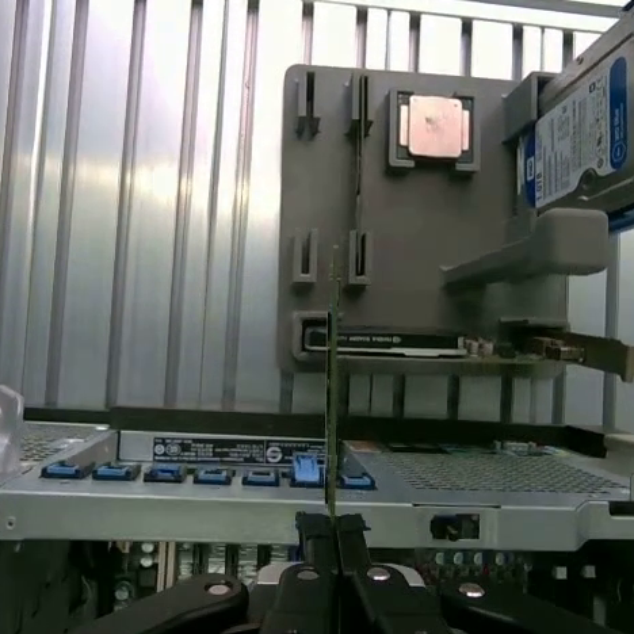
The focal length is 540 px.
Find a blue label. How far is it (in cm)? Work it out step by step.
Position in the image: (621, 67)
Opposite edges: (619, 58), (619, 168)
Apparent span = 168 - 58 = 110 px
True span ~ 5.8 cm
Depth = focal length * true span / apparent span = 540 * 5.8 / 110 = 28.5 cm
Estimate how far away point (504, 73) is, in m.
0.395
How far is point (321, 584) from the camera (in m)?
0.104
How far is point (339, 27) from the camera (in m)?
0.387
